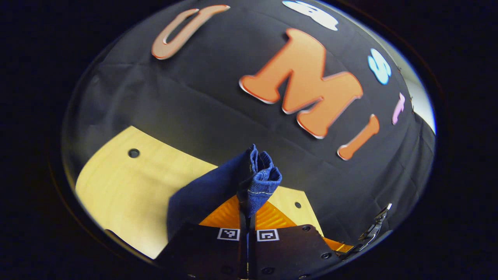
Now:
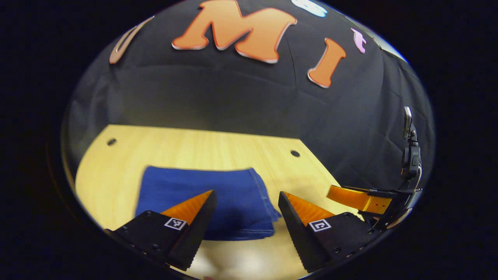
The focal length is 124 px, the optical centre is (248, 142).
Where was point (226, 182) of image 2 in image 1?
hidden
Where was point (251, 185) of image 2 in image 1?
hidden
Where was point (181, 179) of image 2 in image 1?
hidden
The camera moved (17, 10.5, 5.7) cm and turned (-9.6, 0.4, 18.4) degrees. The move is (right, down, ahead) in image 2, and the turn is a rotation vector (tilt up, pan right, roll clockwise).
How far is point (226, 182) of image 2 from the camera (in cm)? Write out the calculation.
Match in image 1: hidden, so can't triangulate
Depth ≈ 30.1 cm
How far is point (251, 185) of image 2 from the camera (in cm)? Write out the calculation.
Match in image 1: hidden, so can't triangulate
Depth ≈ 31.0 cm
